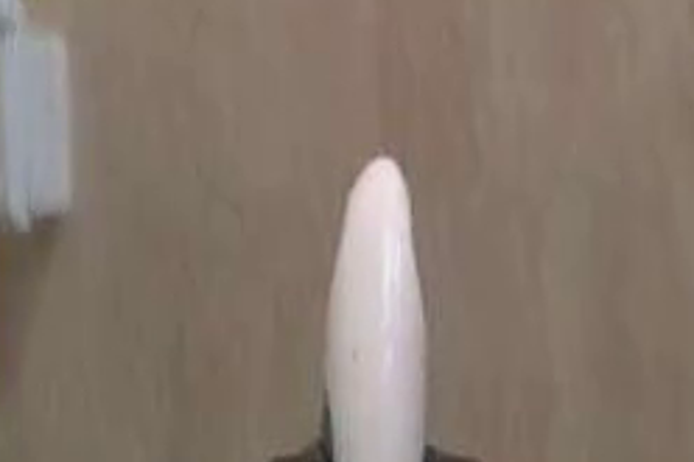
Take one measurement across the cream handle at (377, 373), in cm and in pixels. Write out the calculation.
Actual size ≈ 2.1 cm
Edge pixels: (326, 373), (426, 373)
Size in pixels = 426 - 326 = 100 px
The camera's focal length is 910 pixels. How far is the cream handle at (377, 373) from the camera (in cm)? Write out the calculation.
Depth = focal length * actual size / size in pixels = 910 * 2.1 / 100 = 19.1 cm
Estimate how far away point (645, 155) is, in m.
0.42
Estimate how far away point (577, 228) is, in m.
0.43
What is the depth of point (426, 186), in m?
0.47
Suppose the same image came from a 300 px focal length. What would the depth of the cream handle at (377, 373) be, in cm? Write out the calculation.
Depth = focal length * actual size / size in pixels = 300 * 2.1 / 100 = 6.3 cm
